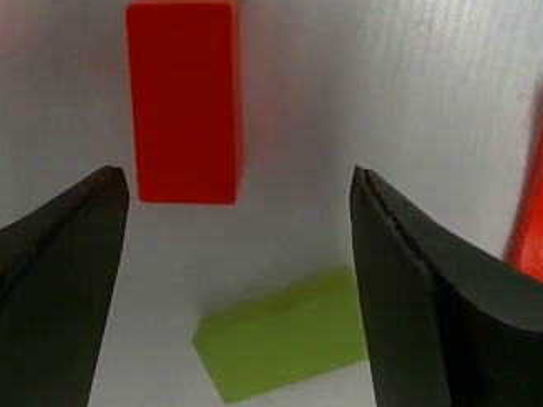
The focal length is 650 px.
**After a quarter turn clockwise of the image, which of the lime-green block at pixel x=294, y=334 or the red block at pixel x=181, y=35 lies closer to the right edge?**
the red block

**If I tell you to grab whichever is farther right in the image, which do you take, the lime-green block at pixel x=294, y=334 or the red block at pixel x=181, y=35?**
the lime-green block

